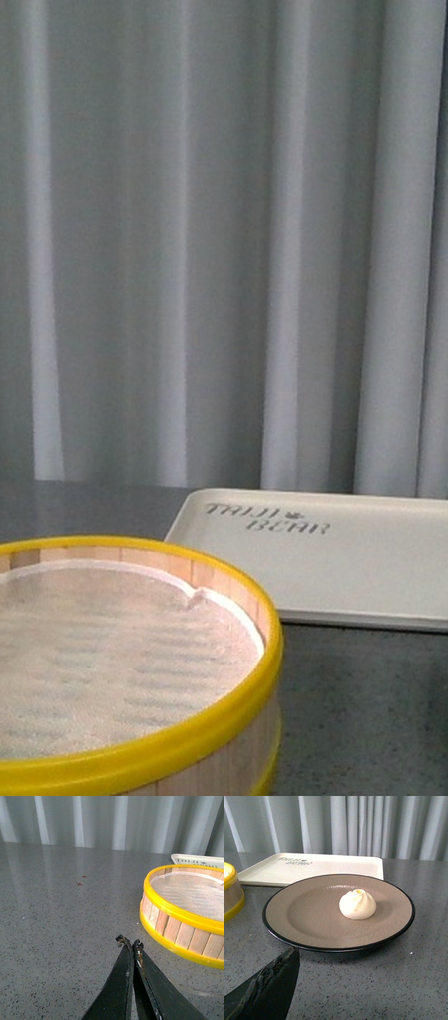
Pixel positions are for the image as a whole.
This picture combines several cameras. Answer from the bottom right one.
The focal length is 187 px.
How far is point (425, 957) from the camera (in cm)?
25.3
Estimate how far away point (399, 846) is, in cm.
69.0
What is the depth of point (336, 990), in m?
0.206
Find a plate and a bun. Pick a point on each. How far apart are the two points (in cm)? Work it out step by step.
Plate: pixel (304, 922), depth: about 28.0 cm
Bun: pixel (357, 904), depth: about 27.4 cm
Gap across the image: about 8.4 cm
Depth gap = 28.0 - 27.4 = 0.6 cm
Straight-line distance = sqrt(gap across the image^2 + depth gap^2) = sqrt(8.4^2 + 0.6^2) = 8.4 cm
